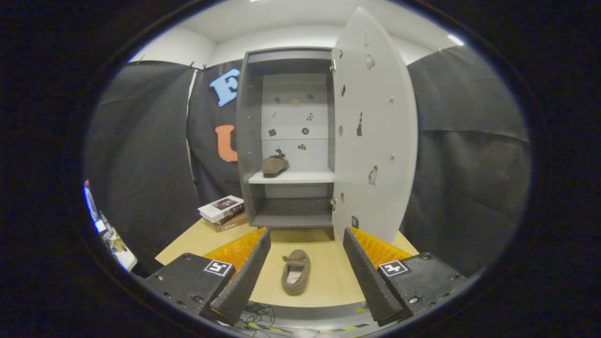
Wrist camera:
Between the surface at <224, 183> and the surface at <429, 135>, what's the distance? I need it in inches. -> about 17.4 inches
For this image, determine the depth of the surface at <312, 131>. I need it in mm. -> about 237 millimeters
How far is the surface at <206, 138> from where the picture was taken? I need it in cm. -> about 27.1 centimeters
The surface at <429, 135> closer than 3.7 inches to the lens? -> nope
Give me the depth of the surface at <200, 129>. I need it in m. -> about 0.264 meters
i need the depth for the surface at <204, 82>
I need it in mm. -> about 235 millimeters
